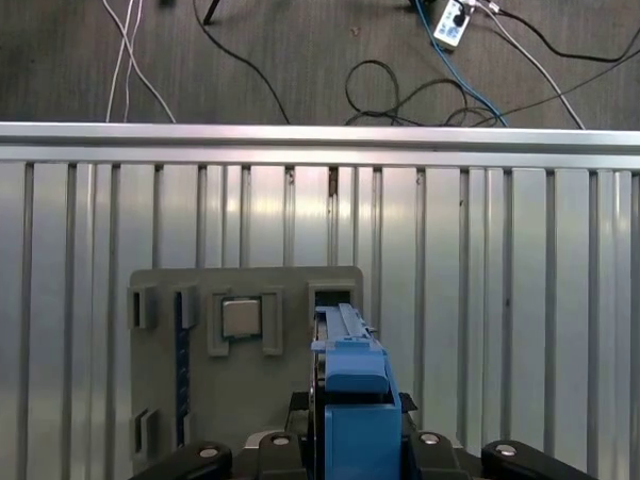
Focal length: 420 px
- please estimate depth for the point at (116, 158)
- 38.8 centimeters.
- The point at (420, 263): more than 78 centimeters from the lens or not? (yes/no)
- No.
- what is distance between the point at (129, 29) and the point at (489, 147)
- 126.0 centimeters.
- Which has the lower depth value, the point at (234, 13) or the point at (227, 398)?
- The point at (227, 398).
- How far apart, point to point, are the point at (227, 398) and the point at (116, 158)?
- 24.1 centimeters.
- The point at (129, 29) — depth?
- 126.5 centimeters.
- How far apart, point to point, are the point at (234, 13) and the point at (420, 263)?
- 117.1 centimeters.
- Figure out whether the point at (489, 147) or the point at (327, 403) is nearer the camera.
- The point at (327, 403).
